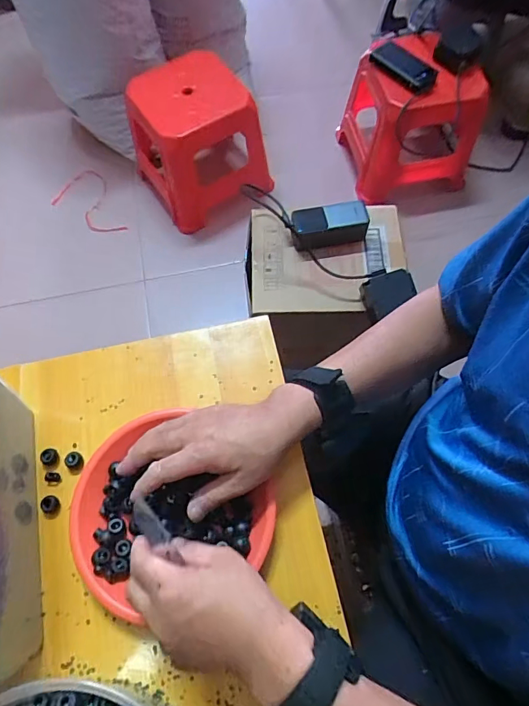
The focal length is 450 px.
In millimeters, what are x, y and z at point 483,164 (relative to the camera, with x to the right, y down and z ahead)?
(535, -459, 1095)

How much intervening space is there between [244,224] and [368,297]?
21.83 inches

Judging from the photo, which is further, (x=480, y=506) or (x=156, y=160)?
(x=156, y=160)

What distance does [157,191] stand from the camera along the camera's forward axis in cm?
111.8

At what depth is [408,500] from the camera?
1.453 feet

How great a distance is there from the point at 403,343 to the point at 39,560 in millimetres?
417

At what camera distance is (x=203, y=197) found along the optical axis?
1.098 meters

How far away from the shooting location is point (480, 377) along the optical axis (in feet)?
1.154

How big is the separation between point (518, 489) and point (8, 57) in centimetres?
167.1

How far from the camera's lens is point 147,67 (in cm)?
103.3

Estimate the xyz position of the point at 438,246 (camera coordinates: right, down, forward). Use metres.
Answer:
(0.424, -0.260, 1.095)

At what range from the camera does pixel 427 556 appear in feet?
1.319

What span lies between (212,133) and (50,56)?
1.291 ft

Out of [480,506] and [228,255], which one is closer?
[480,506]

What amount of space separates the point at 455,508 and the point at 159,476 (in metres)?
0.253

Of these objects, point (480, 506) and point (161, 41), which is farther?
point (161, 41)

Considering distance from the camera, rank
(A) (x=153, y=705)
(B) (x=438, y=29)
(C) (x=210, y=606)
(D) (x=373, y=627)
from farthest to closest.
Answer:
1. (B) (x=438, y=29)
2. (D) (x=373, y=627)
3. (A) (x=153, y=705)
4. (C) (x=210, y=606)

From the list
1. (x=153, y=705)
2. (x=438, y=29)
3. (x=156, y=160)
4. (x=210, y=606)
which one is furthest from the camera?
(x=156, y=160)

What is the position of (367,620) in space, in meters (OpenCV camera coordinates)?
(0.143, 0.369, 0.620)

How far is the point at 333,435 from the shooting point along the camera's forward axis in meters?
0.449

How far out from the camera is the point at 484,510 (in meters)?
0.336

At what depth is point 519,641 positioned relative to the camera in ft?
1.002

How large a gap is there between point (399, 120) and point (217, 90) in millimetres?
404
